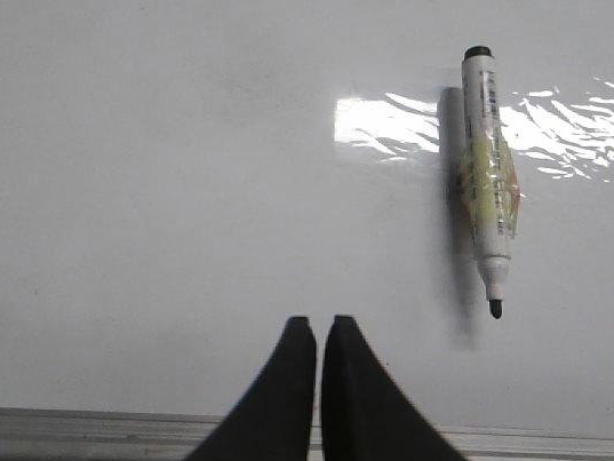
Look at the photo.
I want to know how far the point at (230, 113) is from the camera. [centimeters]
28.0 centimeters
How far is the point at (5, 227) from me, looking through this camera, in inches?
10.1 inches
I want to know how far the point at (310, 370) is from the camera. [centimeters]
9.2 centimeters
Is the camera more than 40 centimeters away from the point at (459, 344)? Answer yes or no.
no
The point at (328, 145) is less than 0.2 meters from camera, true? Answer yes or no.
no
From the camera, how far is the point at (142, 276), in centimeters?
25.5 centimeters
